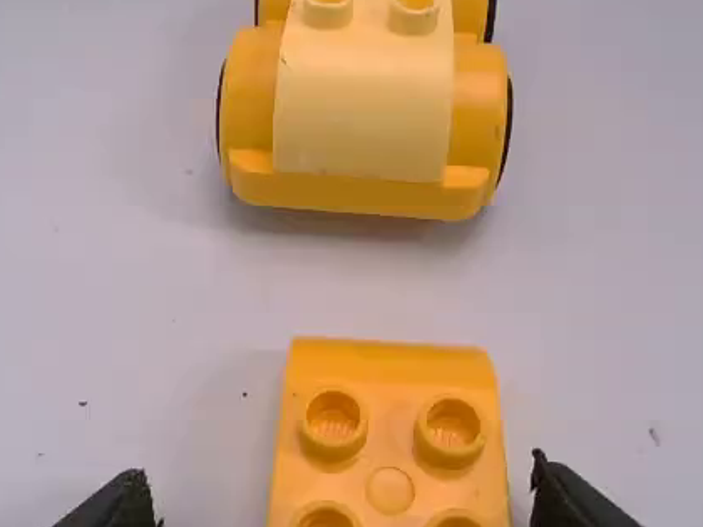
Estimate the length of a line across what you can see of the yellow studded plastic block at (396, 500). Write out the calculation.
Real size ≈ 3.1 cm
Opposite edges: (270, 500), (508, 500)
Apparent size = 508 - 270 = 238 px
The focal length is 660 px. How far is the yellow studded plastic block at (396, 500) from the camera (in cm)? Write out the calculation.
Depth = focal length × real size / apparent size = 660 × 3.1 / 238 = 8.6 cm
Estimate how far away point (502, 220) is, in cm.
14.5
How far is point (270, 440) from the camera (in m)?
0.11
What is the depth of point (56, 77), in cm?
17.2
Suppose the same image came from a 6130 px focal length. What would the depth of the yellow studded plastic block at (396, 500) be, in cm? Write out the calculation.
Depth = focal length × real size / apparent size = 6130 × 3.1 / 238 = 79.8 cm
